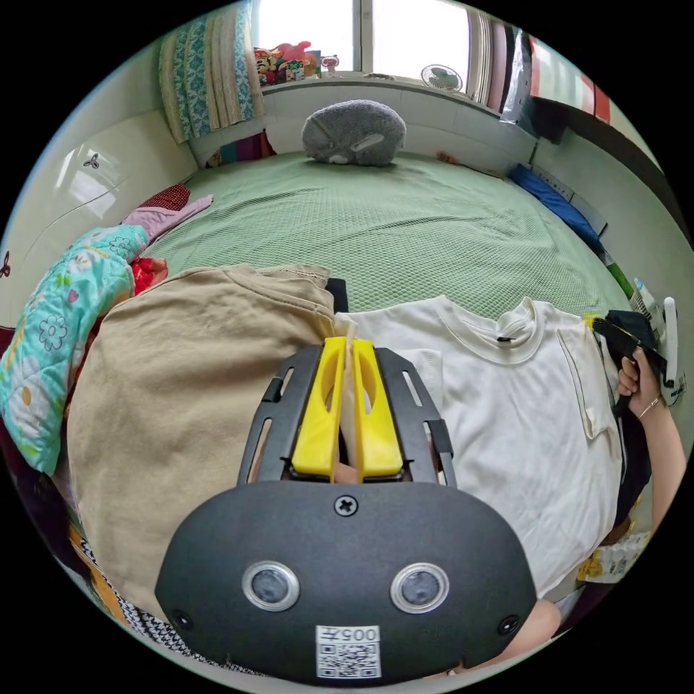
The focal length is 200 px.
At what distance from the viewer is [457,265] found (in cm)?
31.7

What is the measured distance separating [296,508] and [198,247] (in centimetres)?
57.4

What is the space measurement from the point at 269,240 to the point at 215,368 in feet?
1.065

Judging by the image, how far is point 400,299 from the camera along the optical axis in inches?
10.70

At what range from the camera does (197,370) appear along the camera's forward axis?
129mm

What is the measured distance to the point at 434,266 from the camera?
0.309 m

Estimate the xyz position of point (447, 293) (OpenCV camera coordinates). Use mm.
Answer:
(146, -87, 280)

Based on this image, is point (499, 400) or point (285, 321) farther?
point (499, 400)

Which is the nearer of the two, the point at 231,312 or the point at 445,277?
the point at 231,312

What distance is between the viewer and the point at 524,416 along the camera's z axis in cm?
20.1

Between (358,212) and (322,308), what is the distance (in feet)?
1.192

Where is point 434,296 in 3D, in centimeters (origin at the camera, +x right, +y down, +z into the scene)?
(12.4, -8.1, 27.7)

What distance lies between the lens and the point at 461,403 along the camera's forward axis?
0.212 meters

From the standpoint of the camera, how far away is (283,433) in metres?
0.070

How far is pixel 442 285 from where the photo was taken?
0.288 m

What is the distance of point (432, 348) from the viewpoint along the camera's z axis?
24.0cm

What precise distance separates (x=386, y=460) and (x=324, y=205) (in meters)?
0.538

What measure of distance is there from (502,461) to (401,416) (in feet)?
0.709

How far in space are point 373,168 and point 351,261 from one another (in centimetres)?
69.4

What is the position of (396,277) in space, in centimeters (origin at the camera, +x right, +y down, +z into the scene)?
(7.0, -11.2, 29.2)

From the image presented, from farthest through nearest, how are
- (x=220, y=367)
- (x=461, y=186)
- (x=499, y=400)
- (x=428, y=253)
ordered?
(x=461, y=186), (x=428, y=253), (x=499, y=400), (x=220, y=367)

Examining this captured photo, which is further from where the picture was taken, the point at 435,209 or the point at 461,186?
the point at 461,186

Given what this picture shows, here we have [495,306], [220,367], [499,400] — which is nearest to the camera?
[220,367]
